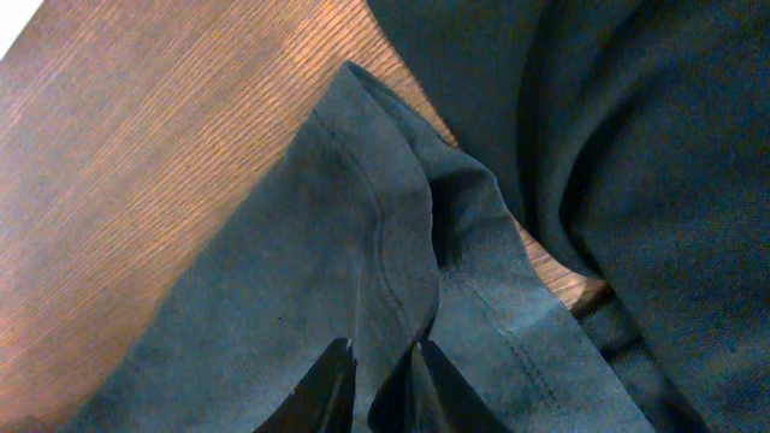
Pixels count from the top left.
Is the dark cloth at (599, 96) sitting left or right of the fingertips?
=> right
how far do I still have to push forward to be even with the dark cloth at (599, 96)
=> ~5.3 cm
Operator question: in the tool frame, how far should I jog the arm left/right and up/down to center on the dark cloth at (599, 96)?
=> 6.7 cm to the right, then 5.5 cm up
